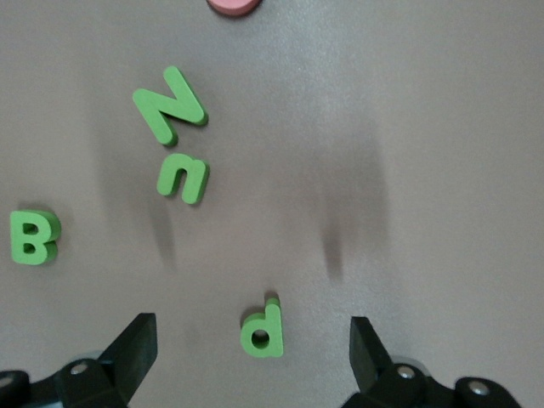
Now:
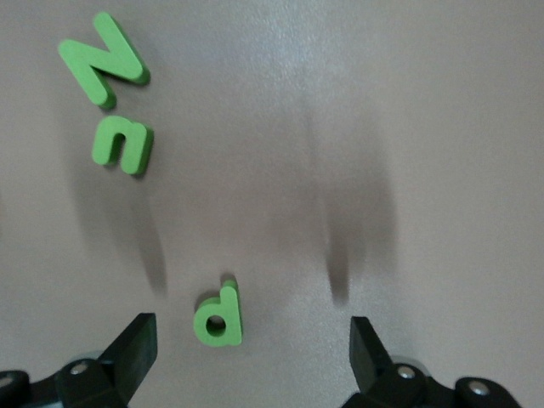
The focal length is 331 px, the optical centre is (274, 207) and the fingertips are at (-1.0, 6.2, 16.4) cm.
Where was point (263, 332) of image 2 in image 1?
[301, 345]
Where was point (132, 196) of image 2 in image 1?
[188, 222]
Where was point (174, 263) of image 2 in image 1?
[224, 282]
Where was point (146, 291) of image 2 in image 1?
[198, 307]
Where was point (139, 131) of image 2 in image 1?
[199, 166]
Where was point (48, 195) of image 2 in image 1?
[115, 220]
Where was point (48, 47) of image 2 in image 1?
[123, 95]
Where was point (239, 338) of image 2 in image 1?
[281, 350]
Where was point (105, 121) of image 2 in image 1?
[170, 158]
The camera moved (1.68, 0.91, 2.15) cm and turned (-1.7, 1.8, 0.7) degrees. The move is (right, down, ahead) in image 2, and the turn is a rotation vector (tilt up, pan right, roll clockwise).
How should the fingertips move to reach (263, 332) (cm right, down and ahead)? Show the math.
Match in image 1: (301, 345)
Lens distortion: small
With the camera's turn undone = (301, 345) rotated by (1.7, -1.8, -0.7) degrees = (292, 333)
Shift in x = 292 − 263 = 29 px
Pixels from centre = 292 − 274 = 18 px
Depth = (focal length × move right − pixels from centre × move ahead) / shift = (331 × 1.68 − 18 × 2.15) / 29 = (556.08 − 38.7) / 29 = 517.38 / 29 = 17.8 cm
Right of the camera = (x − centre x) × depth / focal length = (263 − 274) × 17.8 / 331 = -0.6 cm
Down from the camera = (y − centre y) × depth / focal length = (332 − 207) × 17.8 / 331 = 6.7 cm
Offset = (right, down, depth) − fingertips = (-0.6, 6.7, 17.8) − (-1.0, 6.2, 16.4) = (0.4, 0.5, 1.4) cm
Between the fingers? maybe
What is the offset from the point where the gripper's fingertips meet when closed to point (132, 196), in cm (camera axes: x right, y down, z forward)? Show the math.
Match in image 1: (188, 222)
Lens distortion: small
With the camera's turn undone = (188, 222) rotated by (1.7, -1.8, -0.7) degrees = (177, 213)
Shift in x = 177 − 132 = 45 px
Pixels from centre = 177 − 274 = -97 px
Depth = (focal length × move right − pixels from centre × move ahead) / shift = (331 × 1.68 − (-97) × 2.15) / 45 = (556.08 − (-208.55)) / 45 = 764.63 / 45 = 17.0 cm
Right of the camera = (x − centre x) × depth / focal length = (132 − 274) × 17.0 / 331 = -7.3 cm
Down from the camera = (y − centre y) × depth / focal length = (196 − 207) × 17.0 / 331 = -0.6 cm
Offset = (right, down, depth) − fingertips = (-7.3, -0.6, 17.0) − (-1.0, 6.2, 16.4) = (-6.3, -6.8, 0.6) cm
Between the fingers? no
